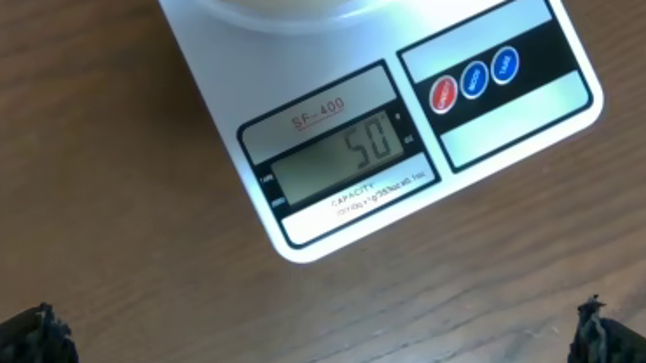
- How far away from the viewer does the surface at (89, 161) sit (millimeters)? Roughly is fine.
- Approx. 251 mm
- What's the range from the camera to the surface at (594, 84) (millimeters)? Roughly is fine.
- Approx. 233 mm
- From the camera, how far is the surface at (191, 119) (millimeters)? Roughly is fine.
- Approx. 252 mm
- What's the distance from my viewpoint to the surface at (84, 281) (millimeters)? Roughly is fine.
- Approx. 248 mm
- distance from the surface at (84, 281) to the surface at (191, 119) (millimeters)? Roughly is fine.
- Approx. 84 mm
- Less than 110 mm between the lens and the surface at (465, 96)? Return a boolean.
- False
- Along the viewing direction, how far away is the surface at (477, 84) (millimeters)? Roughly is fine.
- Approx. 232 mm
